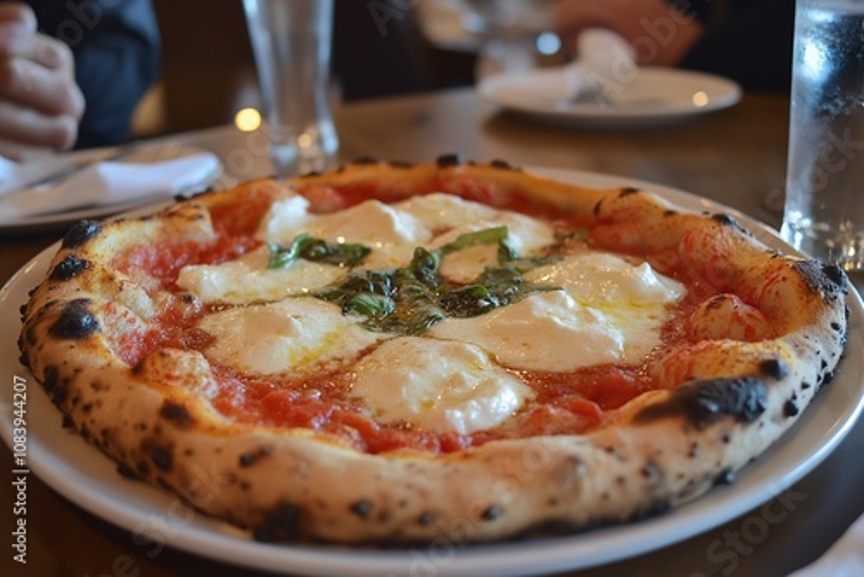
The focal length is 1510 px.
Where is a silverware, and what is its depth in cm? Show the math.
Pixel: (76, 168)
Opposite edges: (4, 194), (139, 145)
Apparent span = √((139 - 4)² + (194 - 145)²) = 144 px
True span ≈ 7.9 cm
Distance from the camera = focal length · true span / apparent span = 1510 · 7.9 / 144 = 82.8 cm
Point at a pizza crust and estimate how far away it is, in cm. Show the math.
Pixel: (455, 484)
Opposite edges: (54, 394), (835, 367)
Apparent span = √((835 - 54)² + (394 - 367)²) = 781 px
True span ≈ 28.3 cm
Distance from the camera = focal length · true span / apparent span = 1510 · 28.3 / 781 = 54.7 cm
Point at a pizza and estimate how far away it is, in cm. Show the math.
Pixel: (427, 349)
Opposite edges: (19, 342), (842, 349)
Apparent span = √((842 - 19)² + (349 - 342)²) = 823 px
True span ≈ 33.6 cm
Distance from the camera = focal length · true span / apparent span = 1510 · 33.6 / 823 = 61.6 cm
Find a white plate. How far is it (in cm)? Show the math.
Pixel: (628, 113)
Opposite edges: (482, 95), (738, 99)
Apparent span = √((738 - 482)² + (99 - 95)²) = 256 px
True span ≈ 18.1 cm
Distance from the camera = focal length · true span / apparent span = 1510 · 18.1 / 256 = 106.8 cm
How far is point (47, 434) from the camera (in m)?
0.563
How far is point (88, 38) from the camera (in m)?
1.212
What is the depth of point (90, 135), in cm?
120.4
